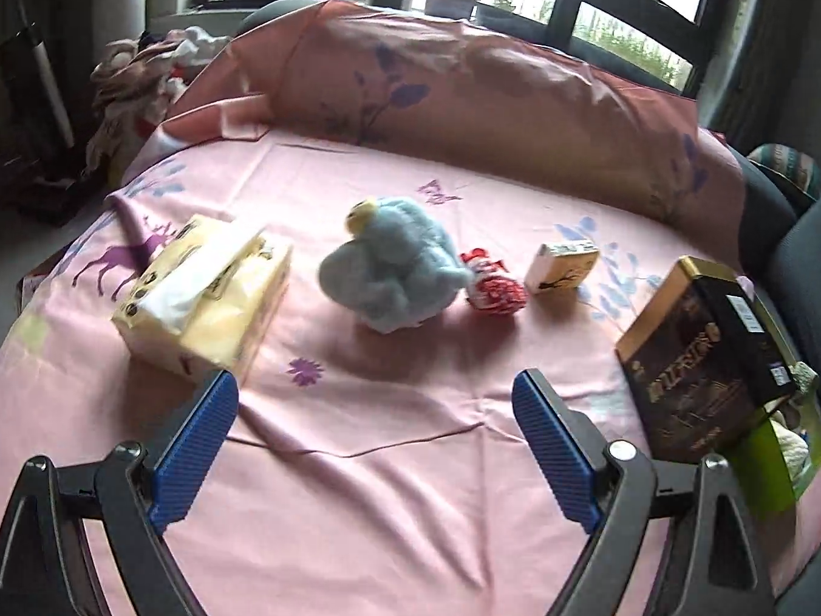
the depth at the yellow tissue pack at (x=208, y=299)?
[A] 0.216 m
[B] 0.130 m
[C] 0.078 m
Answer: [A]
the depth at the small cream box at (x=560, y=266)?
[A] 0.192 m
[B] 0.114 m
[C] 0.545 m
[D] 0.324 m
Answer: [D]
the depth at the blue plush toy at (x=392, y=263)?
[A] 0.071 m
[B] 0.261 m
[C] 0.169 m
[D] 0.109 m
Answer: [B]
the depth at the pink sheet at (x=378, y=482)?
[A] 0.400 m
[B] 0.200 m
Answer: [B]
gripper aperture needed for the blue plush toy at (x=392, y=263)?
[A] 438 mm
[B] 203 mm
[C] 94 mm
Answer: [C]
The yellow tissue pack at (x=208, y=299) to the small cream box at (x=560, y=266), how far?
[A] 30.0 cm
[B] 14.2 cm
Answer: [A]
